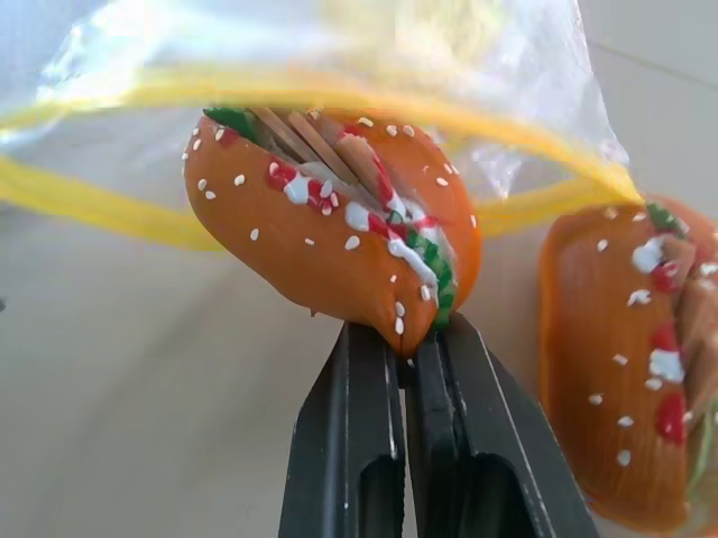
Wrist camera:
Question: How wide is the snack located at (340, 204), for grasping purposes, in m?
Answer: Best guess: 0.04 m.

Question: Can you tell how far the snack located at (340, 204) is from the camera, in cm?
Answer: Maybe 7 cm.

